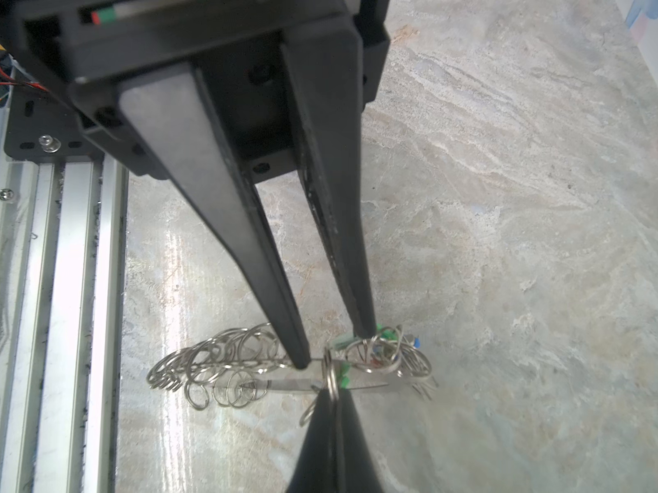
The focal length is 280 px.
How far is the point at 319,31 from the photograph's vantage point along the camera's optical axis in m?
0.070

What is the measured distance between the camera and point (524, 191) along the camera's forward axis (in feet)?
1.038

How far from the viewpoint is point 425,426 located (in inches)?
9.28

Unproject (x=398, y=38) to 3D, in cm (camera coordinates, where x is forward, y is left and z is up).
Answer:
(35.0, -8.8, 24.8)

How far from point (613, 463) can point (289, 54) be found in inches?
15.80

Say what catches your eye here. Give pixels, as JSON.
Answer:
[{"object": "green key", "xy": [345, 378]}, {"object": "blue key", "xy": [417, 341]}]

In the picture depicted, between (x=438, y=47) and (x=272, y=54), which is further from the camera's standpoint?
(x=438, y=47)

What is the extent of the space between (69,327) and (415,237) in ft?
0.994

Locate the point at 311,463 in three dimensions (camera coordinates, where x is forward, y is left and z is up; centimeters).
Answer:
(6.4, 0.4, -4.7)

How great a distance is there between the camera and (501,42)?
37.7 centimetres

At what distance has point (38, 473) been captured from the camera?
0.193 metres

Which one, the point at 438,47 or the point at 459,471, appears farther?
the point at 438,47

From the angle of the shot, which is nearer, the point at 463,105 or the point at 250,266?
the point at 250,266

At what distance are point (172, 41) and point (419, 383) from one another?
0.870 ft

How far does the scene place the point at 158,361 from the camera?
0.220 metres

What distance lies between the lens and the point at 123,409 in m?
0.209

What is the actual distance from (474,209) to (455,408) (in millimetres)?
188

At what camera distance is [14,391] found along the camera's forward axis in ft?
0.665
